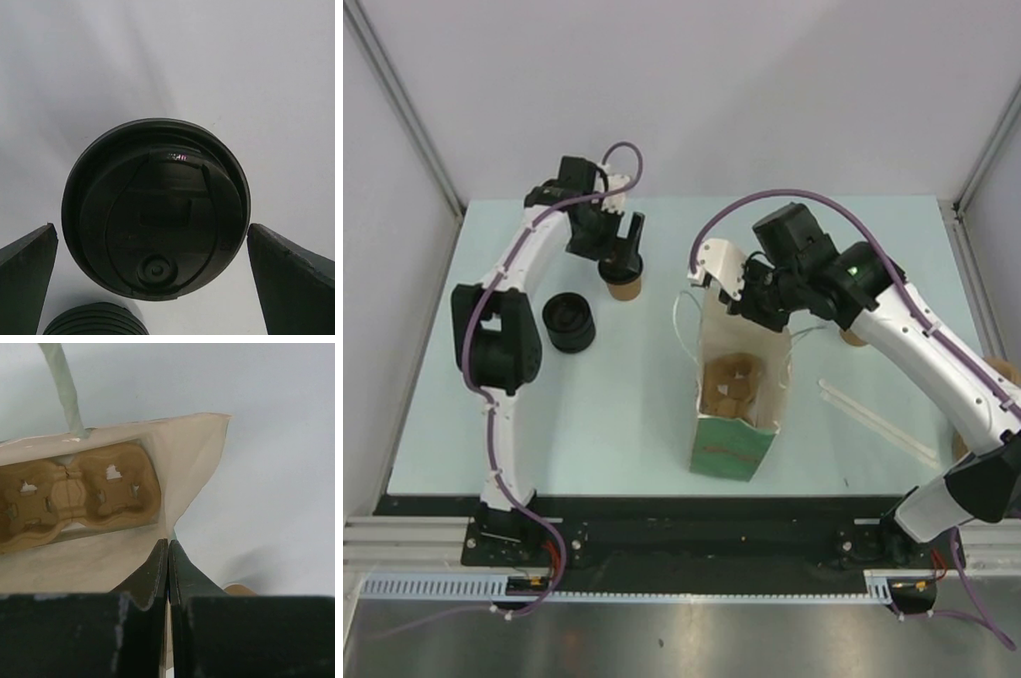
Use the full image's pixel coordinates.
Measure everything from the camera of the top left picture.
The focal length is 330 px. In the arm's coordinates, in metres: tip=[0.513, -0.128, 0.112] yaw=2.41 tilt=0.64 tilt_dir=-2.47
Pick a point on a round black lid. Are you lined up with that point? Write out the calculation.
Round black lid: pixel (156, 209)
Spot straight below the gripper: (150, 232)
Error right in the image ≈ 0.001 m
Error up in the image ≈ 0.013 m
Image right, in the arm's axes = (cos(yaw), sin(yaw)) = (cos(2.41), sin(2.41)) = (-0.744, 0.668)
Image up, in the arm's axes = (-sin(yaw), cos(yaw)) = (-0.668, -0.744)
Move = error right × image right + error up × image up = 0.001 × (-0.744, 0.668) + 0.013 × (-0.668, -0.744) = (-0.009, -0.009) m
Goal = tip + move = (0.513, -0.128) + (-0.009, -0.009) = (0.504, -0.137) m
Length of the move = √((-0.009)² + (-0.009)²) = 0.013 m
Lined up (within 0.02 m)? 0.013 < 0.02, so yes
